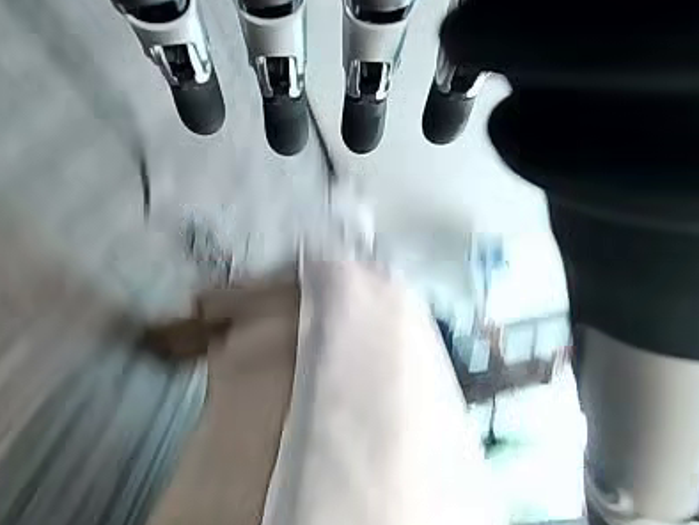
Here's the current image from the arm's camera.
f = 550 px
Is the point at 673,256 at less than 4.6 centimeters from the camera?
no
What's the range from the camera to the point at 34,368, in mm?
~820 millimeters
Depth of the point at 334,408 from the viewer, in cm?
~64.5 centimeters
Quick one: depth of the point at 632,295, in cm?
~8.8 centimeters
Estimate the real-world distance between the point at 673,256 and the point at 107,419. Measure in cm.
~99.1 centimeters
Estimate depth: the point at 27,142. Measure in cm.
~91.2 centimeters
